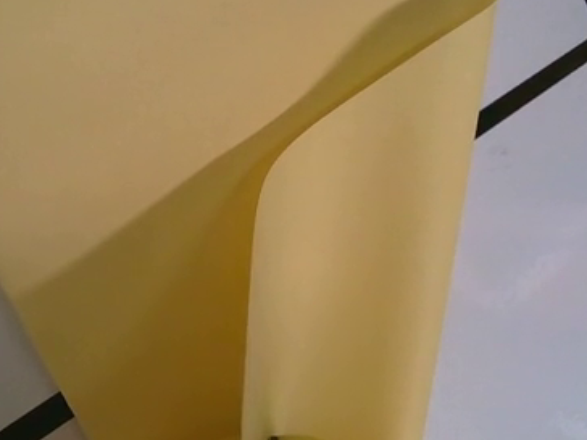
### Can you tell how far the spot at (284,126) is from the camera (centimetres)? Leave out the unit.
10.1

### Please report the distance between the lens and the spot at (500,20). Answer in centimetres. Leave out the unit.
12.4

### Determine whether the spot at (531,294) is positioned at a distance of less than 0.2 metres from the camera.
yes

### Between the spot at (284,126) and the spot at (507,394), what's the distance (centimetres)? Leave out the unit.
6.3

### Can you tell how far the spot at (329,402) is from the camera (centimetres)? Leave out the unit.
10.1

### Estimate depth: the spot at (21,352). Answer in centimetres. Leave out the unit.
8.2

